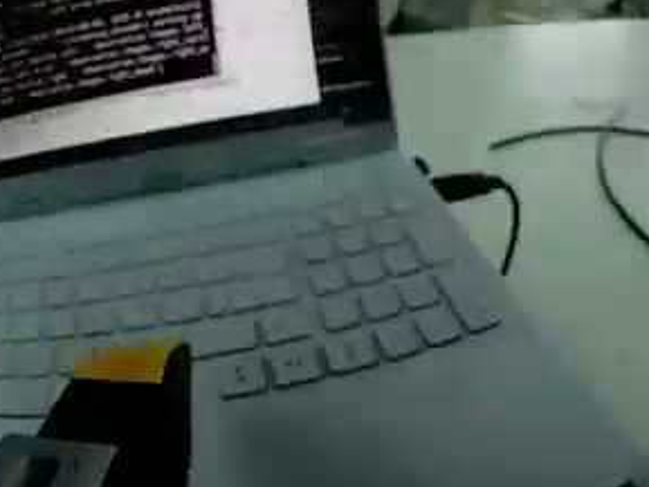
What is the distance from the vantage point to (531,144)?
53.3cm

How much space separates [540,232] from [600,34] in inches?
28.00

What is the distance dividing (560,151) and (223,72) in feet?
1.407

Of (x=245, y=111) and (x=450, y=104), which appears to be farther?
(x=450, y=104)

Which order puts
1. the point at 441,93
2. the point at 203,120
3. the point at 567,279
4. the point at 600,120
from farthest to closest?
the point at 441,93, the point at 600,120, the point at 567,279, the point at 203,120

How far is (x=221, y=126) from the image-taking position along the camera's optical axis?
0.901ft

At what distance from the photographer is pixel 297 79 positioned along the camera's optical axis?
274mm

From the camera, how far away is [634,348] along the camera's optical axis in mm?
308

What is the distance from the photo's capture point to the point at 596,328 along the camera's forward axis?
331 millimetres

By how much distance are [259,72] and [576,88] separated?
0.583 meters

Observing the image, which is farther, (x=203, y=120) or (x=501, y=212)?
(x=501, y=212)

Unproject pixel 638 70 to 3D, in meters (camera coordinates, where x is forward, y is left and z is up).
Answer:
(0.679, -0.563, 0.297)

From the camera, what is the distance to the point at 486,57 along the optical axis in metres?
0.750

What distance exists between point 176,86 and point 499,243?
0.306 m

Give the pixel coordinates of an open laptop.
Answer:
[167, 270]

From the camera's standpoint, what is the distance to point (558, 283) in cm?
37.1

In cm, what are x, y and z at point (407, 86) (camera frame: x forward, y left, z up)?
(67.1, -12.1, 23.3)

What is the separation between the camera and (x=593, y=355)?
313 millimetres
